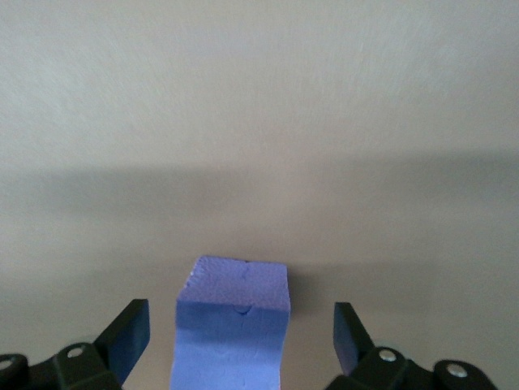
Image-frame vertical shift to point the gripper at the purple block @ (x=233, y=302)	up
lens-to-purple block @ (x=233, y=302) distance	6 in
